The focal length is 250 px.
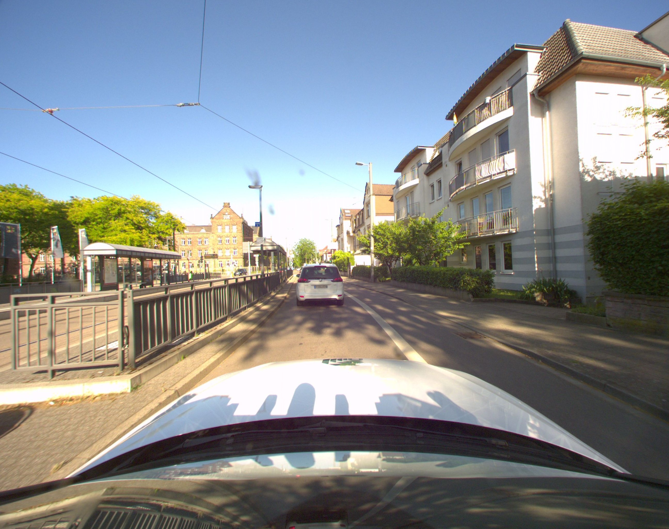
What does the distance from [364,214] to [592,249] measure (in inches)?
1521

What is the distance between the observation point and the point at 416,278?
13.1 m

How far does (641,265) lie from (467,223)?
10.1 meters

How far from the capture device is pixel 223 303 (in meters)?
5.70

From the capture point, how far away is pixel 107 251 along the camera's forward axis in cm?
1496

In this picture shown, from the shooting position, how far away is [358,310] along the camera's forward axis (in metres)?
8.50

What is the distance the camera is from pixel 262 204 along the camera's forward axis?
1055 cm

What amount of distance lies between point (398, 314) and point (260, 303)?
4.66m

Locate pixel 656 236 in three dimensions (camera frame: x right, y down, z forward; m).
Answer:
(5.32, -0.44, 4.20)

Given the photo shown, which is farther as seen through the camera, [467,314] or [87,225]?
[87,225]

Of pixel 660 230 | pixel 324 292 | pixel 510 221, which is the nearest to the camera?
pixel 660 230

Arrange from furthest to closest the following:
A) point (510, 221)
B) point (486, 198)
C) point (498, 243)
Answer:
point (486, 198), point (498, 243), point (510, 221)

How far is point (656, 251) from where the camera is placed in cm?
423

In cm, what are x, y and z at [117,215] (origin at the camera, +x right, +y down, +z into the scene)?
(-3356, -710, 3780)

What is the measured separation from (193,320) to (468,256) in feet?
50.1

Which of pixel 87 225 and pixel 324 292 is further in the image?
pixel 87 225

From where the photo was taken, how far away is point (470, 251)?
15.2 m

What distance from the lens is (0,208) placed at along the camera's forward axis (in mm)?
33319

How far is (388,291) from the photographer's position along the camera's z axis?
1362cm

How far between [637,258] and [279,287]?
14.0 meters

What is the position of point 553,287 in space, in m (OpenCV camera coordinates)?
(8.54, 0.94, 9.97)

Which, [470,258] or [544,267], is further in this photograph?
[470,258]

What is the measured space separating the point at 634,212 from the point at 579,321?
2.36m
